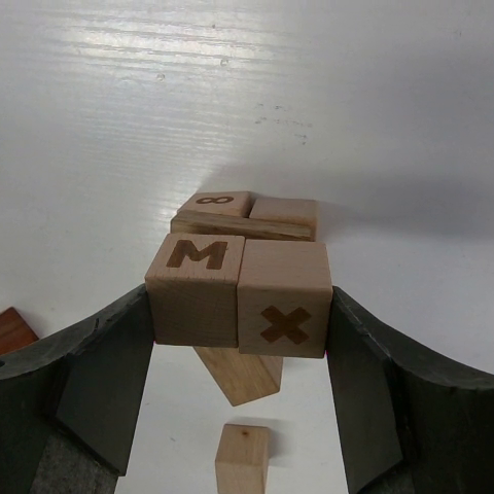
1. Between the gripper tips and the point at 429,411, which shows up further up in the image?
the gripper tips
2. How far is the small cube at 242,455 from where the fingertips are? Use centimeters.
14.4 centimetres
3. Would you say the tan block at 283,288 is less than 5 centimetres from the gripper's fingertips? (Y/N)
Y
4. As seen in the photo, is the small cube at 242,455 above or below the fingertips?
below
